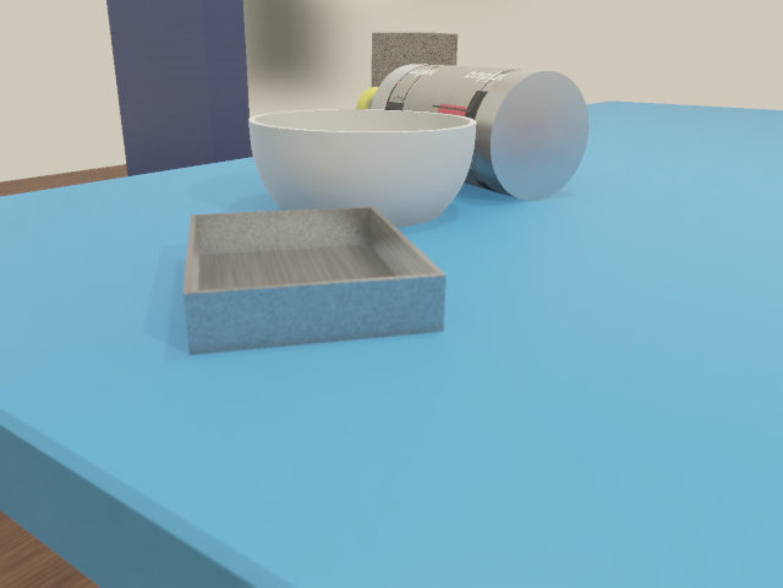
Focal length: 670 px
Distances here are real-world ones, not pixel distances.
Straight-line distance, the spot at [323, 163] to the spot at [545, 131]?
5.0 inches
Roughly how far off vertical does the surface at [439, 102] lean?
27°
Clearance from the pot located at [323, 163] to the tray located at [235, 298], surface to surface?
0.7 inches
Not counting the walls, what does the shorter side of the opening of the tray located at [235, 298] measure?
2.5 inches
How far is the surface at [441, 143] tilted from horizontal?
88°
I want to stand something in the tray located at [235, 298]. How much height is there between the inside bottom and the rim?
0.6 inches
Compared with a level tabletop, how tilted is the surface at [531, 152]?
90°
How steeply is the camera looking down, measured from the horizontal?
20°
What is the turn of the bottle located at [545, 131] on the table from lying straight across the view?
61°
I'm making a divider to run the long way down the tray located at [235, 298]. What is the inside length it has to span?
3.1 inches
